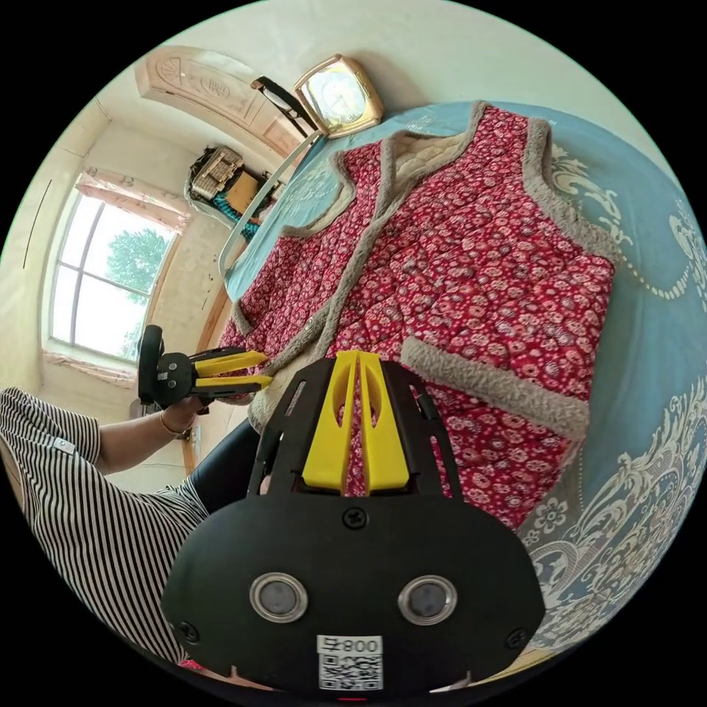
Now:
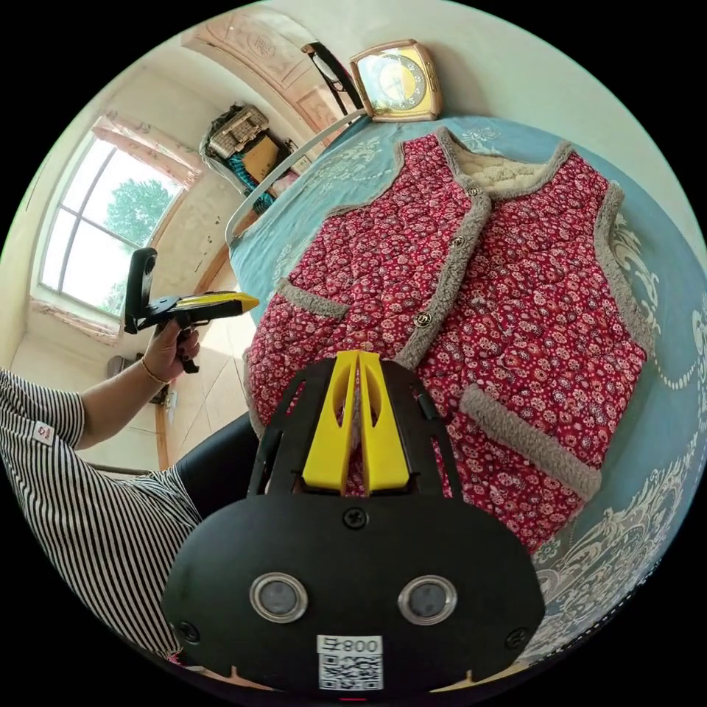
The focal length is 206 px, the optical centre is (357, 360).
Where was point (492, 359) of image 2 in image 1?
[427, 310]
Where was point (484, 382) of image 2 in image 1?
[421, 333]
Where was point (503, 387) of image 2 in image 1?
[440, 332]
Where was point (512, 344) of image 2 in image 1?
[444, 292]
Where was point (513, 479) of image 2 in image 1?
[464, 422]
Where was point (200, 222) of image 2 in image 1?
[199, 261]
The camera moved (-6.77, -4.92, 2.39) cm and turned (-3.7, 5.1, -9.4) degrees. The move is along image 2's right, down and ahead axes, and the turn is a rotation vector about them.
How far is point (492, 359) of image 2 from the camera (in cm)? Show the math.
Match in image 1: (427, 310)
Lens distortion: too large to triangulate
Estimated depth: about 17.0 cm
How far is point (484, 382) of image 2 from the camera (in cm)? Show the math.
Match in image 1: (421, 333)
Lens distortion: too large to triangulate
Estimated depth: about 16.7 cm
